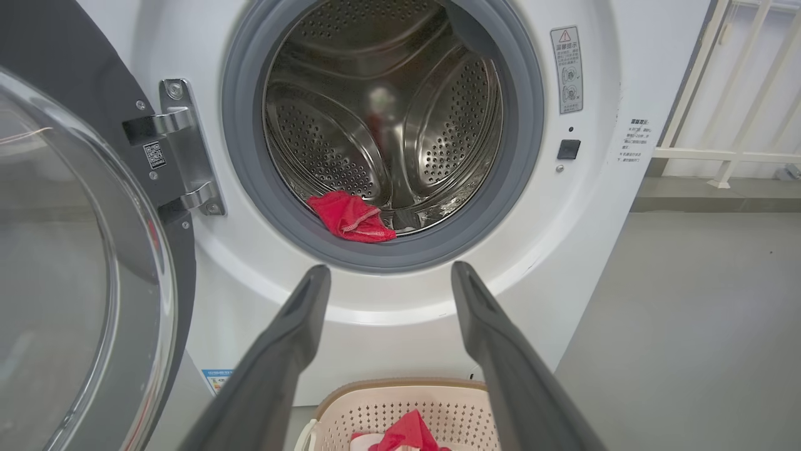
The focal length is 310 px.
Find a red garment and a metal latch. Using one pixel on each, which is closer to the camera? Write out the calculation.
Red garment: pixel (348, 217), depth ≈ 46.2 cm
Metal latch: pixel (176, 124), depth ≈ 30.7 cm
Comparison: 30.7 < 46.2
Closer to the camera: metal latch
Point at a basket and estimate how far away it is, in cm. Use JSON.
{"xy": [368, 404], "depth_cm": 52.4}
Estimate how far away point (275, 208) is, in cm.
40.4
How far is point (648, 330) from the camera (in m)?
0.764
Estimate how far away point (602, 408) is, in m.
0.591
